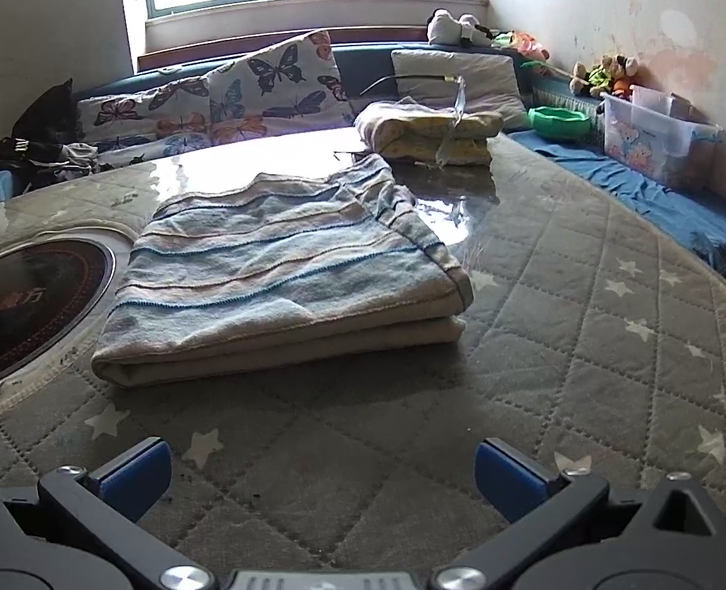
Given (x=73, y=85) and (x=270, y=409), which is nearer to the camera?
(x=270, y=409)

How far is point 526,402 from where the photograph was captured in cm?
22.1

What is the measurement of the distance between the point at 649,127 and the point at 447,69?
3.070 ft

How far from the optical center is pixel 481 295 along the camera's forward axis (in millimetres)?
300

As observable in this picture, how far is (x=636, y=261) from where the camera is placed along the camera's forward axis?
13.36 inches

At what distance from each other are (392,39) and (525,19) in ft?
2.61

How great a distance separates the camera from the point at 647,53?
5.000 ft

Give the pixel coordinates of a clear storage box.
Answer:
(659, 140)

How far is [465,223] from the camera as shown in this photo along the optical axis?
0.39 meters

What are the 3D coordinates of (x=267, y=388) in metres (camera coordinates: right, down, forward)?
(-0.048, 0.047, 0.233)

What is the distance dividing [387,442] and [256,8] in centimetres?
275.9

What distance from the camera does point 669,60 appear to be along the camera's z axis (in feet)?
4.66

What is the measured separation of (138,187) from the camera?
1.718 ft

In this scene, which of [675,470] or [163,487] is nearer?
[163,487]

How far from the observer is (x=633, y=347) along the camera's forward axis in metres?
0.25

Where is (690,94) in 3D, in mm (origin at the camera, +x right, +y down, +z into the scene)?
(1278, -793, 1374)

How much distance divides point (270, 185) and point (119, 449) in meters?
0.24

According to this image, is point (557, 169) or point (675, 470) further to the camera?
point (557, 169)
